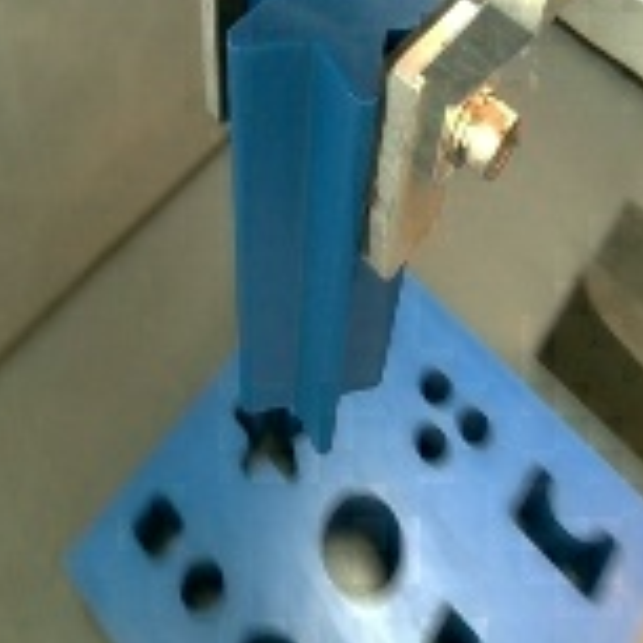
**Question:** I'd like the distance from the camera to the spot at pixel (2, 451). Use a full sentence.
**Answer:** Looking through the camera, the spot at pixel (2, 451) is about 39.5 cm away.

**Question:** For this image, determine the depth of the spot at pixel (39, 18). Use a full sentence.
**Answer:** Along the camera's viewing axis, the spot at pixel (39, 18) is 40.7 cm out.

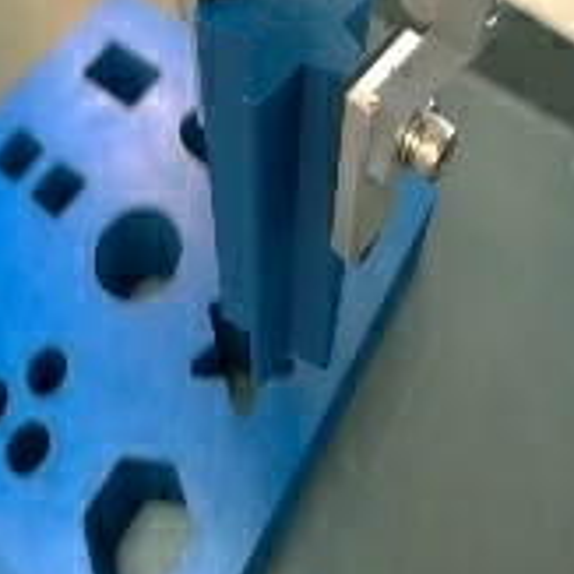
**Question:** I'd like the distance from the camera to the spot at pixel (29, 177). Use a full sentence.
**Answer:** Looking through the camera, the spot at pixel (29, 177) is about 28.3 cm away.

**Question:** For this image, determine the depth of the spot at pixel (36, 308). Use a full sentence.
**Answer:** Along the camera's viewing axis, the spot at pixel (36, 308) is 25.2 cm out.

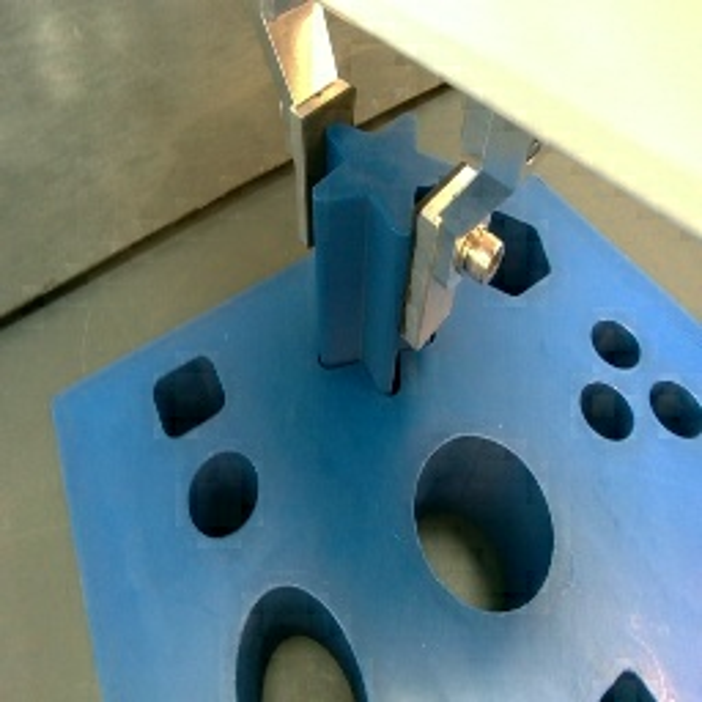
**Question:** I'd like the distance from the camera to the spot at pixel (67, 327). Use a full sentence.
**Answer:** Looking through the camera, the spot at pixel (67, 327) is about 23.5 cm away.

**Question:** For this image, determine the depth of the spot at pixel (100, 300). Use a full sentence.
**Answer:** Along the camera's viewing axis, the spot at pixel (100, 300) is 24.5 cm out.

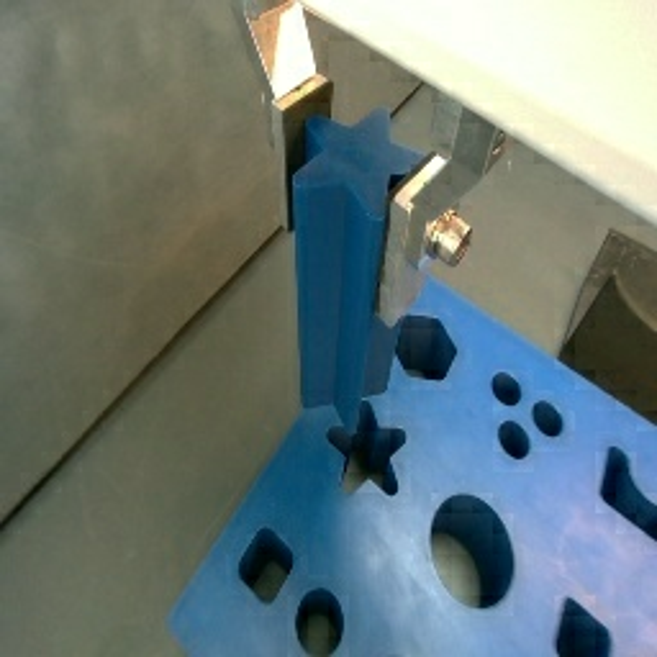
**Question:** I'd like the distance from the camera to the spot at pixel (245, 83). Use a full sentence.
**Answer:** Looking through the camera, the spot at pixel (245, 83) is about 36.1 cm away.

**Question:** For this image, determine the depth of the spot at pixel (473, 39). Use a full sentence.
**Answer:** Along the camera's viewing axis, the spot at pixel (473, 39) is 7.4 cm out.

